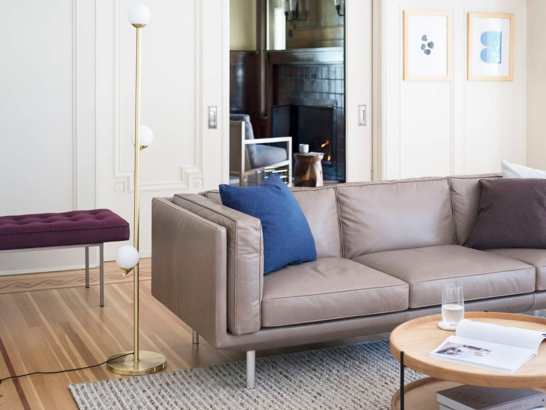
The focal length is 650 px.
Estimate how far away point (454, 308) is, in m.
2.225
